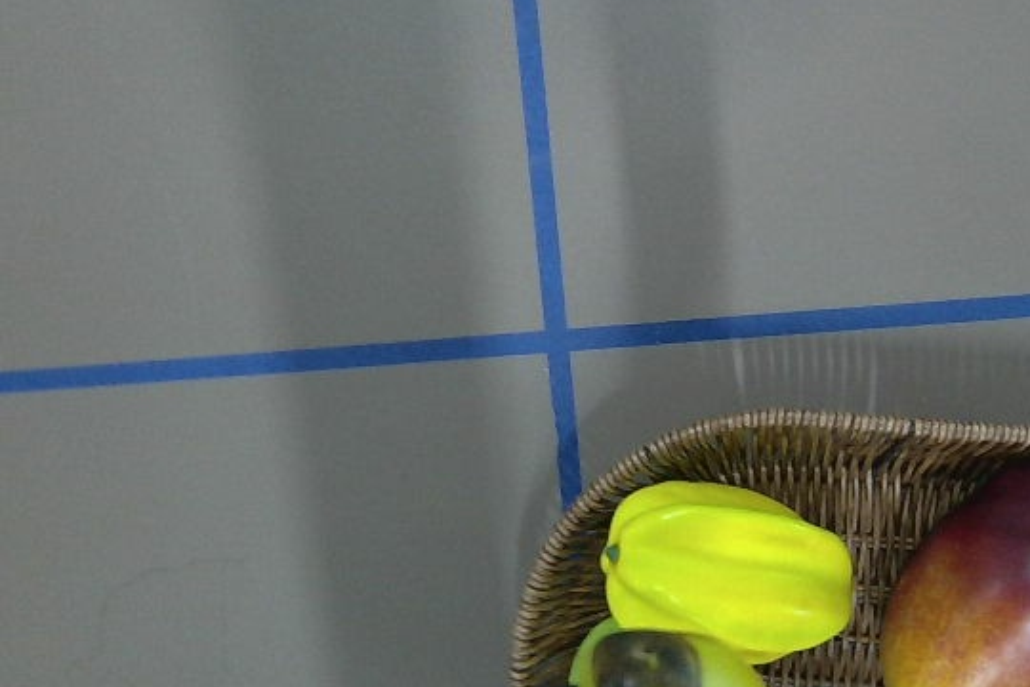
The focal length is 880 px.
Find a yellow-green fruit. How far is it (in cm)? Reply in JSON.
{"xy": [630, 674], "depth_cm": 15.2}
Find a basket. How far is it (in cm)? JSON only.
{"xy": [870, 478], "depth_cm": 37.4}
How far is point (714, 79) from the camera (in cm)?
36.6
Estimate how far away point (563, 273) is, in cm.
38.0
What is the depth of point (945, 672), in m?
0.32
